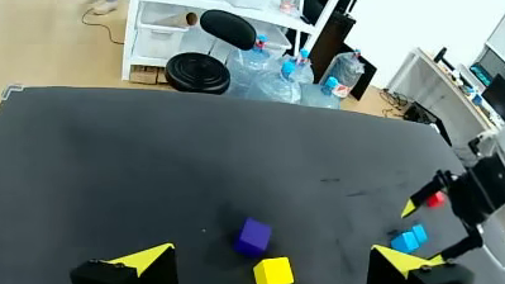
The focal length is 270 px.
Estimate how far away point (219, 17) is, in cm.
111.6
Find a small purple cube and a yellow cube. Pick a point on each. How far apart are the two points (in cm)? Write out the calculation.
Small purple cube: pixel (255, 235), depth ≈ 27.4 cm
Yellow cube: pixel (272, 273), depth ≈ 25.2 cm
Difference across the image ≈ 4.0 cm
Depth difference = 27.4 - 25.2 = 2.2 cm
Total distance = √(difference across the image² + depth difference²) = √(4.0² + 2.2²) = 4.6 cm
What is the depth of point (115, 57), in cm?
150.0
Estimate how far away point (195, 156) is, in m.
0.35
